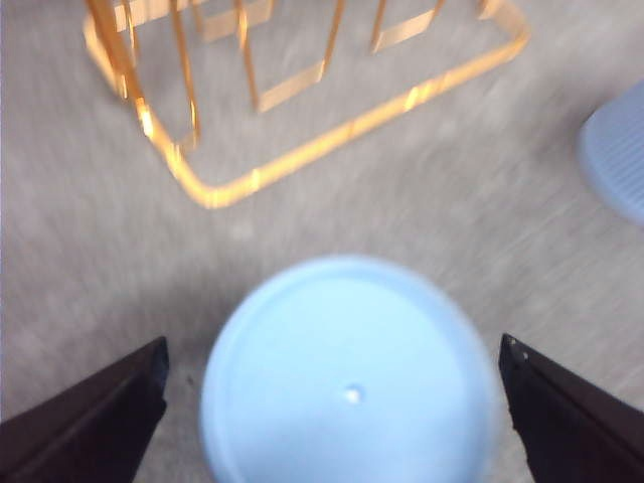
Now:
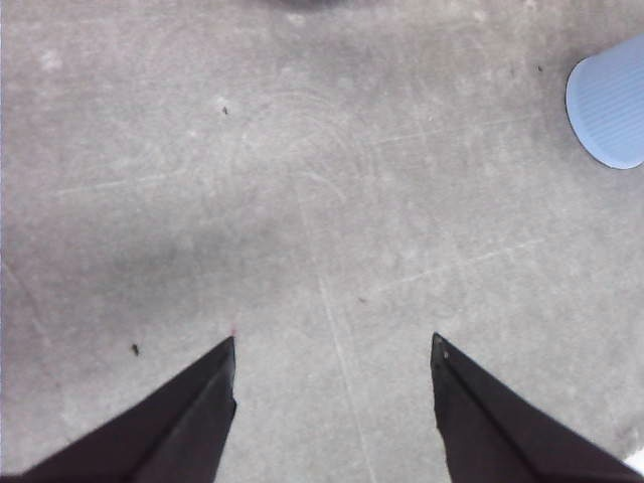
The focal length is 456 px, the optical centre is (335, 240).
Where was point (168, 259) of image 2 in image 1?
out of view
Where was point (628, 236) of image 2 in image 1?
out of view
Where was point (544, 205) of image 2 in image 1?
[627, 316]
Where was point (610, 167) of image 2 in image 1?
out of view
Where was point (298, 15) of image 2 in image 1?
[243, 223]
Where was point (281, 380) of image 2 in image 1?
out of view
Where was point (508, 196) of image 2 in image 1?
[577, 326]
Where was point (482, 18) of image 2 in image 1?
[452, 127]
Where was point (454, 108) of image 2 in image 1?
[462, 245]
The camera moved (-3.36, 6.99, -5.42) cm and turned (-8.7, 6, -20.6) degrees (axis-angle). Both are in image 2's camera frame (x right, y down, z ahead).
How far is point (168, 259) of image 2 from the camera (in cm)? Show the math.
Match in image 1: out of view, so can't triangulate
Depth: about 22.1 cm
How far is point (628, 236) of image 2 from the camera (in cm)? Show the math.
Match in image 1: out of view, so can't triangulate
Depth: about 32.3 cm
